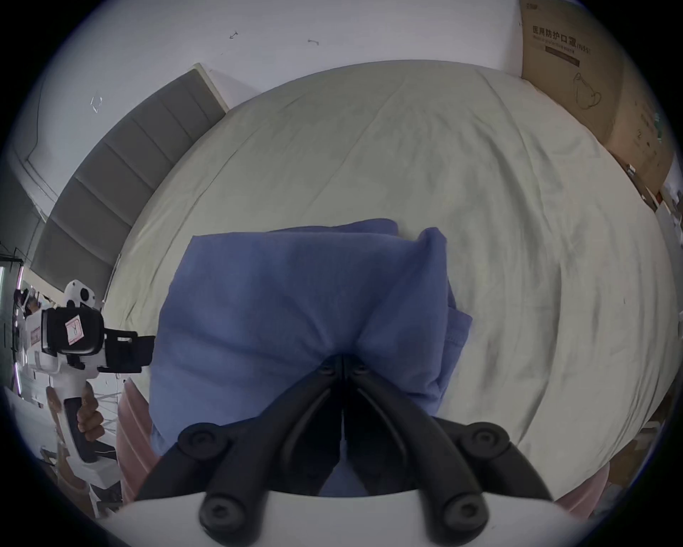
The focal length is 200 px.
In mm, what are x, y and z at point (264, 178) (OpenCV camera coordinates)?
(-100, -123, 232)

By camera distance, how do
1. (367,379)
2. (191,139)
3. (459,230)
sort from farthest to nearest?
(191,139) > (459,230) > (367,379)

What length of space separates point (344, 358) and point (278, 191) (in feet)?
0.626

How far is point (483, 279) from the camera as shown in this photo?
0.115 meters

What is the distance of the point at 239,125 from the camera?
1.388 feet

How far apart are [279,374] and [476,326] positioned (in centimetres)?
13.3

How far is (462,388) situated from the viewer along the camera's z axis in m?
0.093

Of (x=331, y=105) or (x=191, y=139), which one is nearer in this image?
(x=331, y=105)

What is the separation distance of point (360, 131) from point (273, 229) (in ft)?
0.582

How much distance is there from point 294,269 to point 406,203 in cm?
10.4

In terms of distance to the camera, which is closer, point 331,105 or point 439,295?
point 439,295

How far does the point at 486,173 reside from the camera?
0.489 feet

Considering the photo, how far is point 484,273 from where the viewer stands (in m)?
0.116

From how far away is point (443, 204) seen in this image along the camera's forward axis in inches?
5.80

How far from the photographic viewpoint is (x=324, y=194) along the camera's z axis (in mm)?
186

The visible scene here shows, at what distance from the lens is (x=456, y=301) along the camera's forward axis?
11.5 cm

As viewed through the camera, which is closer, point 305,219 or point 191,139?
point 305,219

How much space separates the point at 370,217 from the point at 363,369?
11.7 cm

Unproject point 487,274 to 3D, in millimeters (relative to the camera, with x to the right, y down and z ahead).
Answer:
(100, 0, 116)

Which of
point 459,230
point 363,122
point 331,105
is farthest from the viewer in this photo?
point 331,105

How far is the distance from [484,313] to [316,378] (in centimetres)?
10.7

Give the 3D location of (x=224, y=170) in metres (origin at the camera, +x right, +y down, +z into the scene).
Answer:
(-0.209, -0.184, 0.292)

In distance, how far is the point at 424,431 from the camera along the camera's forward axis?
47 mm
